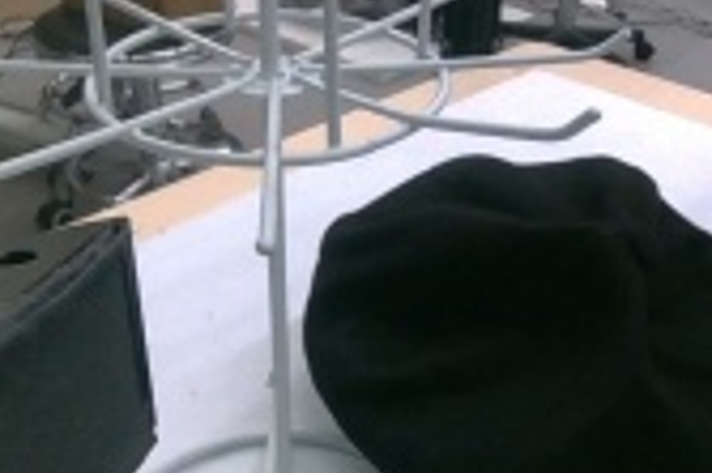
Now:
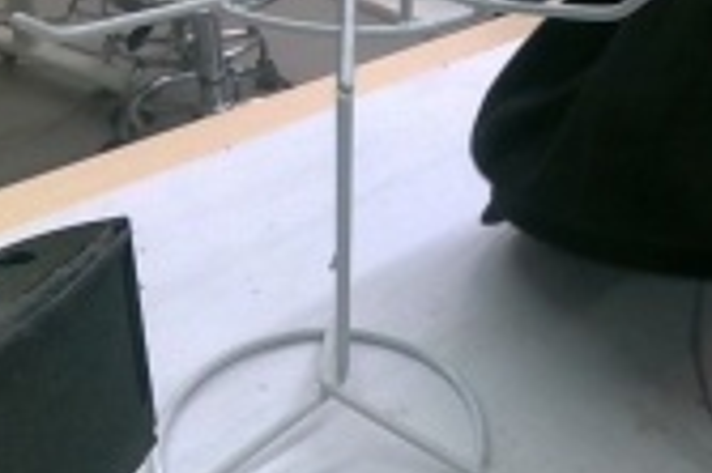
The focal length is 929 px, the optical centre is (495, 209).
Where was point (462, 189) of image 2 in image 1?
hidden
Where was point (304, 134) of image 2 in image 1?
[242, 214]
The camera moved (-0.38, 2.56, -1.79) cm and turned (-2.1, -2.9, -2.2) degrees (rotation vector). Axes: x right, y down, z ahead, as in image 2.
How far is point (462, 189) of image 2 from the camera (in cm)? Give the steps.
In image 1: hidden, so can't triangulate
Depth ≈ 57.7 cm
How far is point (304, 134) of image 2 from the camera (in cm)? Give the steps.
In image 1: (242, 214)
Lens distortion: small
Corrected for the turn = (242, 214) rotated by (2.1, 2.9, 2.2) degrees = (292, 171)
Parallax in y = 171 - 134 = 37 px
Pixels from centre = 171 - 209 = -38 px
Depth = (focal length · move down - pixels from centre · move ahead) / parallax = (929 · 2.56 - (-38) · (-1.79)) / 37 = (2378.24 - 68.02) / 37 = 2310.22 / 37 = 62.4 cm
